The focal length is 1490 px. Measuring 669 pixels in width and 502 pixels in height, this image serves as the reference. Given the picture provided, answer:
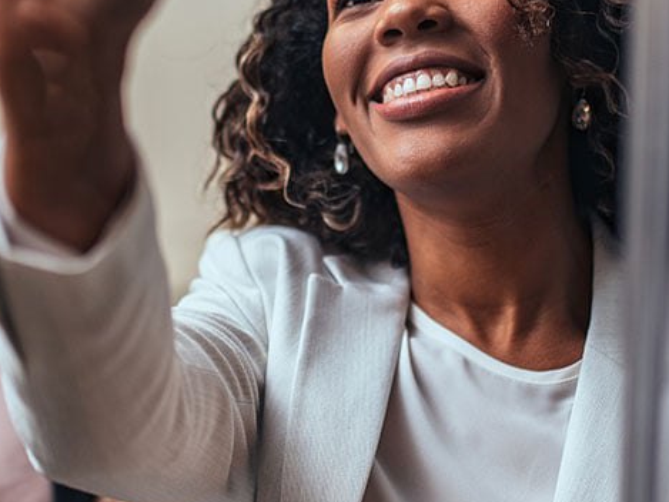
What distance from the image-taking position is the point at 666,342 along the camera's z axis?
0.51 metres

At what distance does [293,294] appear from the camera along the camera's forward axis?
63cm

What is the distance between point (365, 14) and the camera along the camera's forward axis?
23.2 inches

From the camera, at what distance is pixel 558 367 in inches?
24.8

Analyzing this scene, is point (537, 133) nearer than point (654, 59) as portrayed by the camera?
No

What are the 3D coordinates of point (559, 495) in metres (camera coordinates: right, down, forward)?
(0.09, 0.10, 0.61)

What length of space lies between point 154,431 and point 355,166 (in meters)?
0.14

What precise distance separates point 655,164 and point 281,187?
185 millimetres

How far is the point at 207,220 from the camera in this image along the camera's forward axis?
629mm

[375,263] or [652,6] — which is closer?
[652,6]

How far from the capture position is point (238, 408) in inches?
23.9

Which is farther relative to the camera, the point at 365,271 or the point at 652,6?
the point at 365,271

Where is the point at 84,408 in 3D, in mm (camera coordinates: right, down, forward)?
(-87, 55, 524)

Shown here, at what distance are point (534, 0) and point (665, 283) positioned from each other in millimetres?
144

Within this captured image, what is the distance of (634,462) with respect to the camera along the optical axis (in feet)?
1.69

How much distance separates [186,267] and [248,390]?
60 millimetres

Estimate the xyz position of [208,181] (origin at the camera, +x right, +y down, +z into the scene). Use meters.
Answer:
(-0.05, -0.03, 0.62)

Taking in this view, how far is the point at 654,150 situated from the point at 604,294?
15 cm

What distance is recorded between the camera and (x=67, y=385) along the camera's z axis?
0.52 meters

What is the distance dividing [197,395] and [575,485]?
0.16 m

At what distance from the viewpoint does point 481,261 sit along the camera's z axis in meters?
0.63
